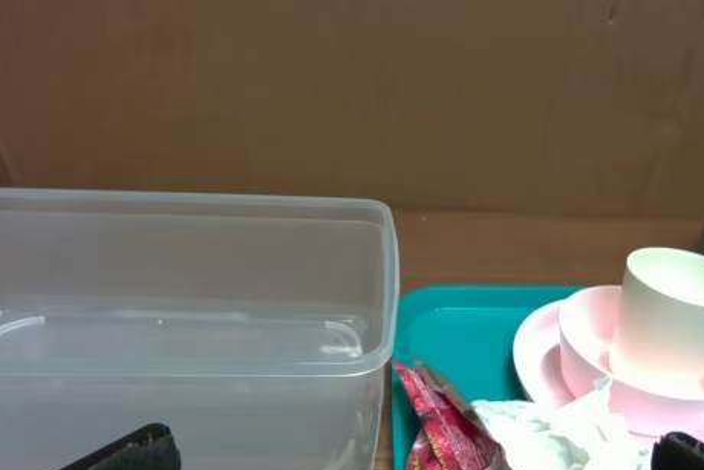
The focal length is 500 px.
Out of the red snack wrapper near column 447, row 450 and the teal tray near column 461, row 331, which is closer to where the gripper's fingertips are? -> red snack wrapper
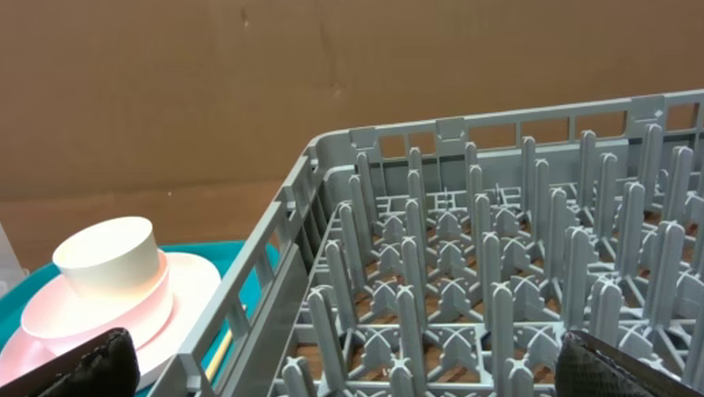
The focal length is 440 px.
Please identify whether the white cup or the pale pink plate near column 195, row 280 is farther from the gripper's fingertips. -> pale pink plate
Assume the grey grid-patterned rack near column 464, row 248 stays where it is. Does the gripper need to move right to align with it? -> yep
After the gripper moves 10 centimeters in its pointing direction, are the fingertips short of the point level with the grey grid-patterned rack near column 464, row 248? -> yep
